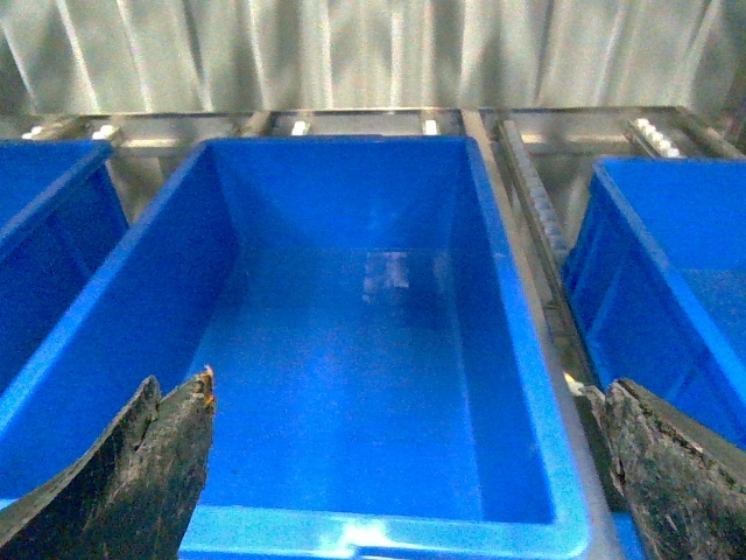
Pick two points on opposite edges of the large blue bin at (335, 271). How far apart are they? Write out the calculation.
Actual size ≈ 36.0 cm
Opposite edges: (41, 348), (539, 348)
Size in pixels = 539 − 41 = 498 px
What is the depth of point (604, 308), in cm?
51.6
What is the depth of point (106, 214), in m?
0.633
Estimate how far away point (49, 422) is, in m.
0.317
